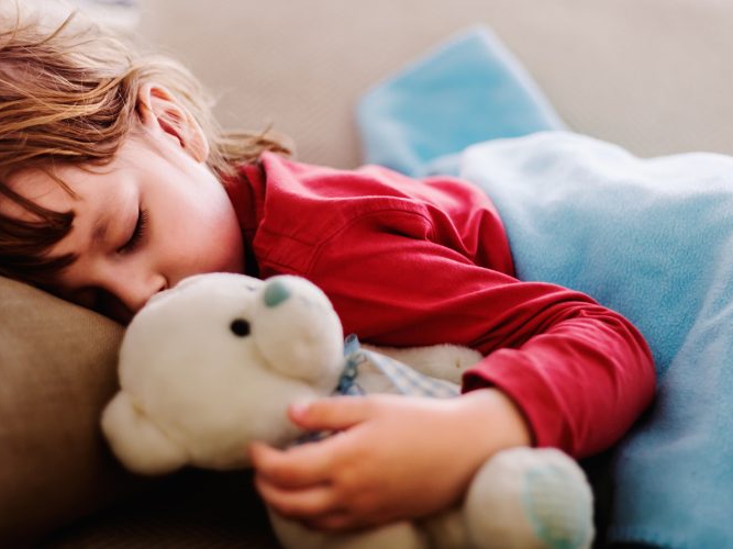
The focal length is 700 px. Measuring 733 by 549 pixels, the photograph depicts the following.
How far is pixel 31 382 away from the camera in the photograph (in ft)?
1.63

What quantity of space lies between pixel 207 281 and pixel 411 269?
188 millimetres

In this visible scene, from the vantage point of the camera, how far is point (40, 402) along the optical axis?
0.49 m

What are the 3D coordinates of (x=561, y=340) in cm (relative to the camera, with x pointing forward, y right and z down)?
(52, 15, 5)

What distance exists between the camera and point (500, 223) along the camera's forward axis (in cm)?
76

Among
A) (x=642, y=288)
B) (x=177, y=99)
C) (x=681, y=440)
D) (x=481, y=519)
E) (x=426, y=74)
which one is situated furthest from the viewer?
(x=426, y=74)

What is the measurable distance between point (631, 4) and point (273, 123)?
2.17 ft

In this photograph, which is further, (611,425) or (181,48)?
(181,48)

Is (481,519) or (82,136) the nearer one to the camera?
(481,519)

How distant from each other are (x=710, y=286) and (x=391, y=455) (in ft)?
1.14

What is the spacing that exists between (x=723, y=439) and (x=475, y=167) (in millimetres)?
483

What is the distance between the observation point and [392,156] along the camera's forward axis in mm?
1033

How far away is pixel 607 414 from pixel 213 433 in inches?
10.9

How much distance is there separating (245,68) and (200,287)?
0.74 meters

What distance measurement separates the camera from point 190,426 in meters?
0.45

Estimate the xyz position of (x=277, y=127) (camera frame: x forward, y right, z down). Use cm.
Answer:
(108, -14, -23)

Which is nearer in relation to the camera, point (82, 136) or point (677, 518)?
point (677, 518)

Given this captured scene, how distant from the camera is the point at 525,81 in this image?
110 centimetres

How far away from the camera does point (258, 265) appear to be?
69 cm

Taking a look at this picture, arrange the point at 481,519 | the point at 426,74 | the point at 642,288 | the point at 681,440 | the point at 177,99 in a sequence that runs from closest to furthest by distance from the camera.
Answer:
1. the point at 481,519
2. the point at 681,440
3. the point at 642,288
4. the point at 177,99
5. the point at 426,74

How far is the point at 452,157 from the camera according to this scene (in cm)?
101

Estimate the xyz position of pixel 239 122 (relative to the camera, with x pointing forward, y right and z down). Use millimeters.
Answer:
(1072, -196, -234)

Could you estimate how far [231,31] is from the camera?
3.87 feet
